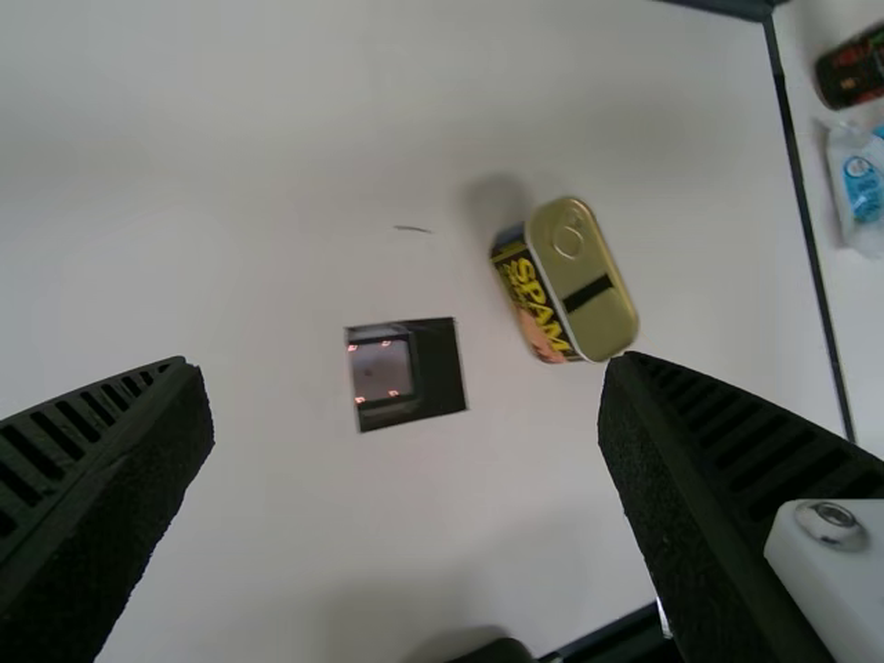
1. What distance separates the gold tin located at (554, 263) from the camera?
32.4 cm
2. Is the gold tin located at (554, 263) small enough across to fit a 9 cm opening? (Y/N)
Y
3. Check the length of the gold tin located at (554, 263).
9.6 cm
